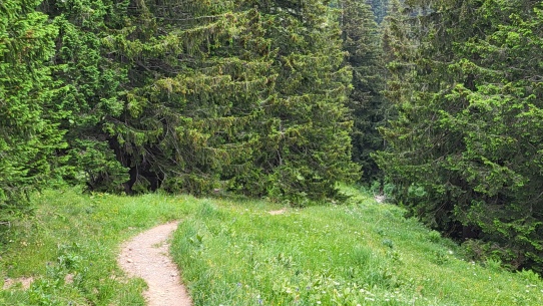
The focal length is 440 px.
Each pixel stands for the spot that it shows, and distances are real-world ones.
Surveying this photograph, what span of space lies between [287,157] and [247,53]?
21.3 ft

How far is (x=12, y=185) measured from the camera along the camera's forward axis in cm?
896

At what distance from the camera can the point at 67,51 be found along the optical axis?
17.7m

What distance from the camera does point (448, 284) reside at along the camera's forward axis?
11920mm

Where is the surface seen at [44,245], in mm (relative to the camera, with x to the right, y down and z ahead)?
(-4706, 1973, 9354)

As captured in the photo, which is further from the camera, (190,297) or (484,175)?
(484,175)

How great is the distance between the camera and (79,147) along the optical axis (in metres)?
18.6

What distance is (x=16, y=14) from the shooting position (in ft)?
34.0

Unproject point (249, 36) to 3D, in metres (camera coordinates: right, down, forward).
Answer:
(-1.05, -6.10, 24.53)

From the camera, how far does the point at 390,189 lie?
42.9 m

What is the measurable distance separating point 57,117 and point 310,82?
1723cm

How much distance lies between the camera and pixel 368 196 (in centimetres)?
4504

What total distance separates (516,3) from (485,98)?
15.1 feet

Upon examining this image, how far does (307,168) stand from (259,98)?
5.16m

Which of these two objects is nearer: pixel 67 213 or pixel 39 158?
pixel 39 158

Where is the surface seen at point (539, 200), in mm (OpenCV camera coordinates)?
(11304, 1997, 17464)

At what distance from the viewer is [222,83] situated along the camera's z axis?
2192cm

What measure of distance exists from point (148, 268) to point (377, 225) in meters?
13.0

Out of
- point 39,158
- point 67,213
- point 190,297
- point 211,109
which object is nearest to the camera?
point 190,297

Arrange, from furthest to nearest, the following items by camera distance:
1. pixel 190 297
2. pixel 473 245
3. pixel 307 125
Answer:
pixel 307 125 > pixel 473 245 > pixel 190 297

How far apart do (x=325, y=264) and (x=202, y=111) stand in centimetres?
1290

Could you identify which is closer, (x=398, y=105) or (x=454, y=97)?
(x=454, y=97)

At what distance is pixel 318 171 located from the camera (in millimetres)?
27769
